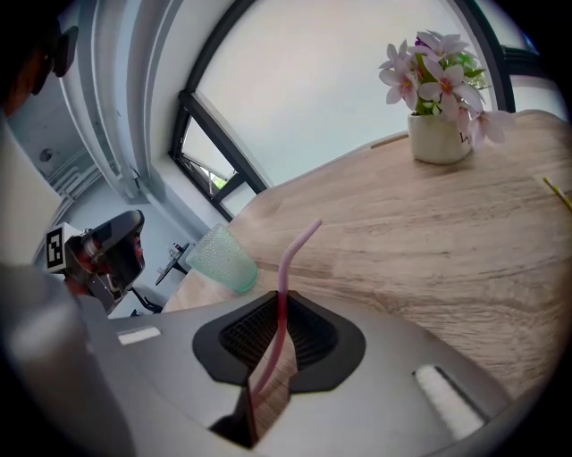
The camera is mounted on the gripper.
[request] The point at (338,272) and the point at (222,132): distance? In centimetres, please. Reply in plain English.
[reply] My estimate is 120.6 centimeters.
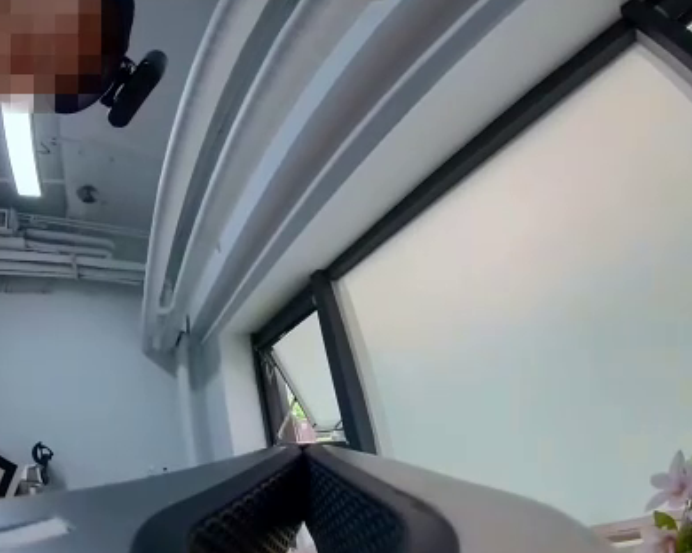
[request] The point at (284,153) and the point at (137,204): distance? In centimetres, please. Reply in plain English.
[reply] My estimate is 208.1 centimeters.
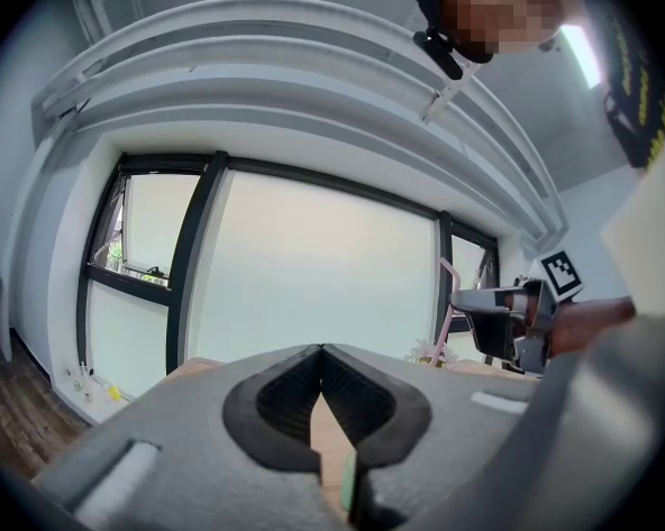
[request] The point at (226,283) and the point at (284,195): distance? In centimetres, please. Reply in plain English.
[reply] My estimate is 62.5 centimeters.
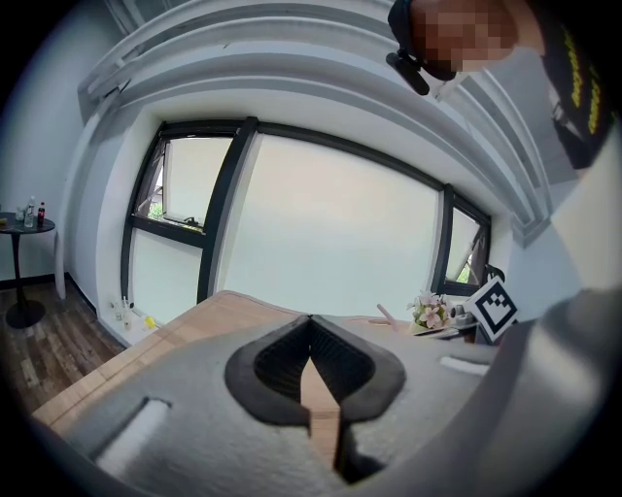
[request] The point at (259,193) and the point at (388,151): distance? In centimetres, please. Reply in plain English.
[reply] My estimate is 95.9 centimeters.
